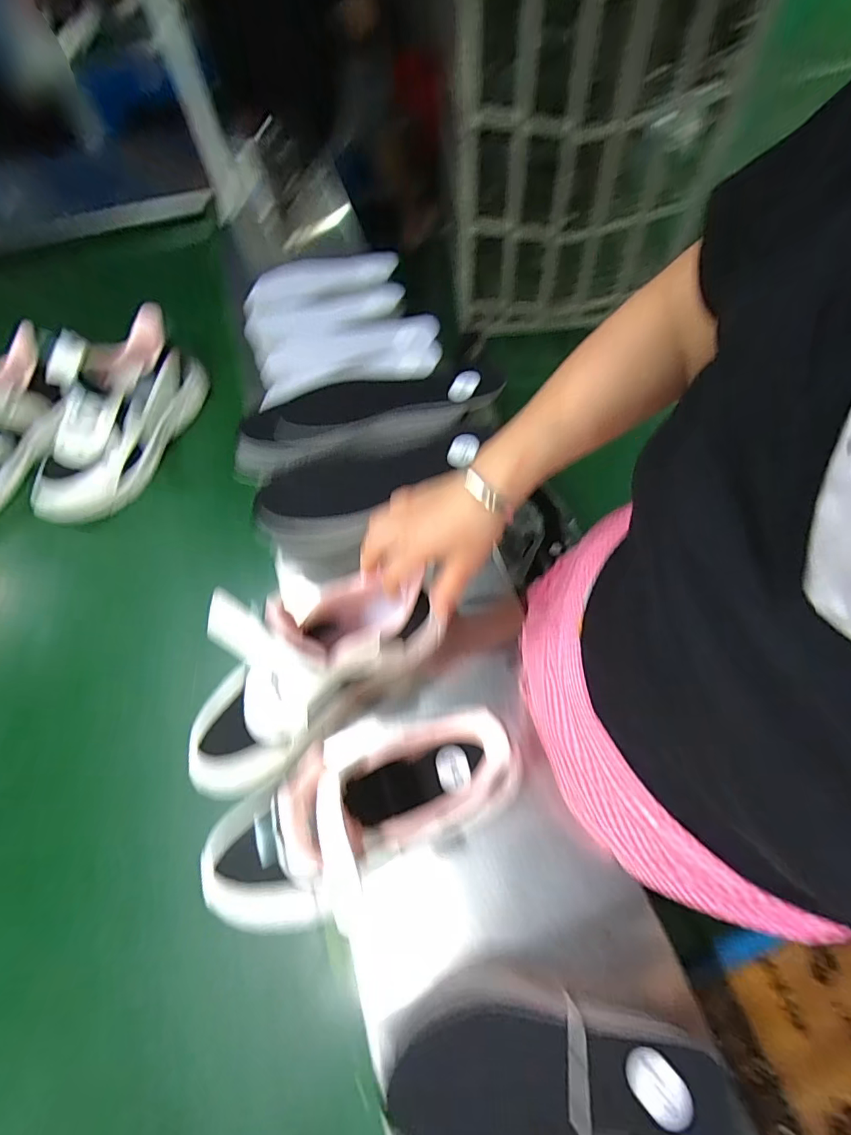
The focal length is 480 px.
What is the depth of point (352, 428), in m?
0.503
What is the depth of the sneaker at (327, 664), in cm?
38.2
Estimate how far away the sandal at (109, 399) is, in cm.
60.5
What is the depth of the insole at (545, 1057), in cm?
30.5
